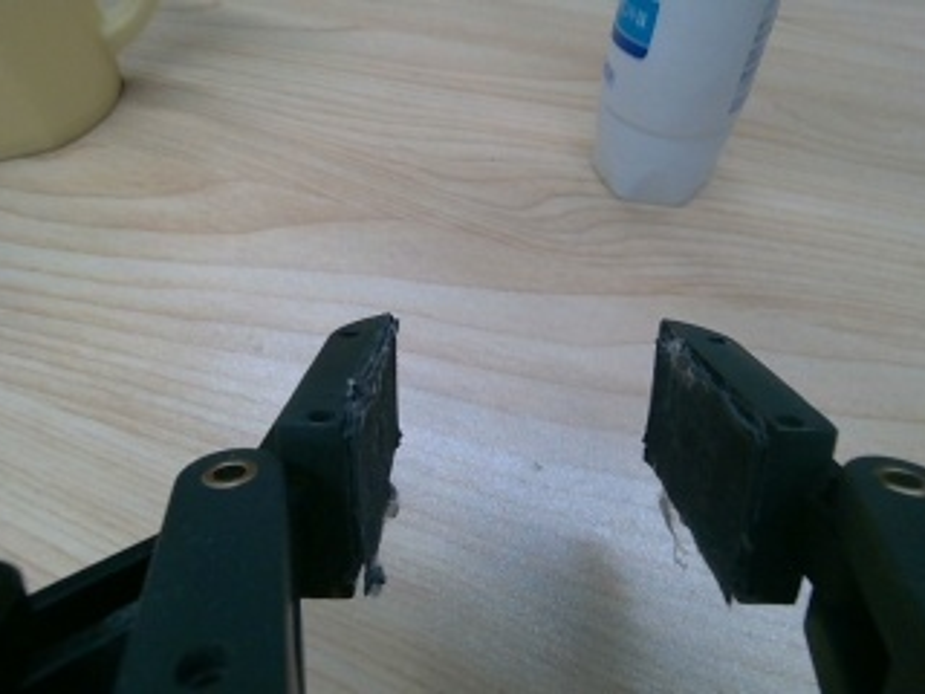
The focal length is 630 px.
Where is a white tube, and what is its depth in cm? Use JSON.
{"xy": [683, 53], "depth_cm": 14.4}
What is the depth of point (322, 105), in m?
0.217
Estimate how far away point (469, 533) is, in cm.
13.0
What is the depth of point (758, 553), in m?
0.076
